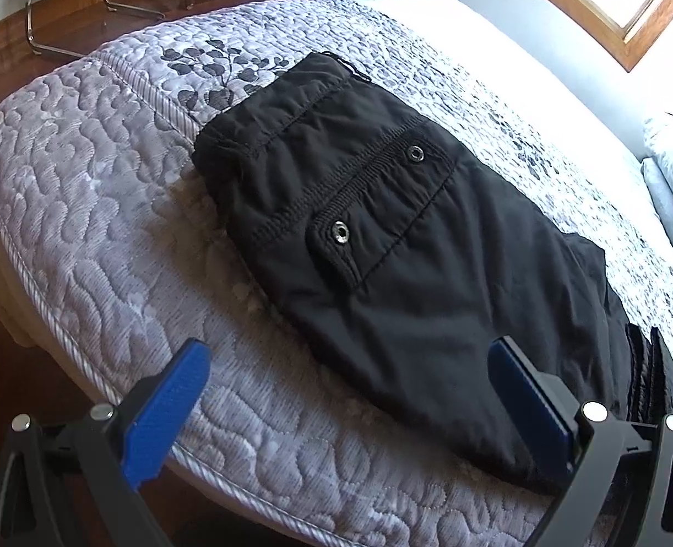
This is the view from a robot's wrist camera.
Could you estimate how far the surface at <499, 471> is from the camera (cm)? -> The surface at <499, 471> sits about 17.4 centimeters away.
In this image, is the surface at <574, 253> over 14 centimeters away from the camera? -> yes
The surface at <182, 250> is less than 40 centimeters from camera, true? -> yes
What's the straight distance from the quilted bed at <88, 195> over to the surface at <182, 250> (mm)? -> 81 millimeters
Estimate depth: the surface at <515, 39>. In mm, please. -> 1472 millimeters.
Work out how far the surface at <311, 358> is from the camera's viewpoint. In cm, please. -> I'd estimate 18.9 centimeters.
